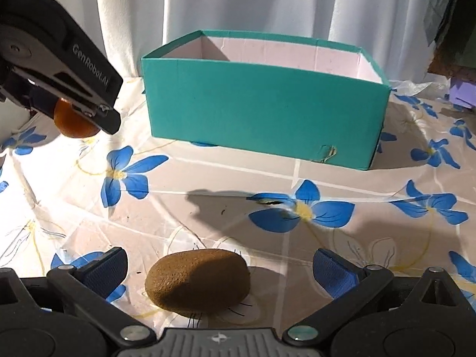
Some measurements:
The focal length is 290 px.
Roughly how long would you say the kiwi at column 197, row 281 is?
about 6.8cm
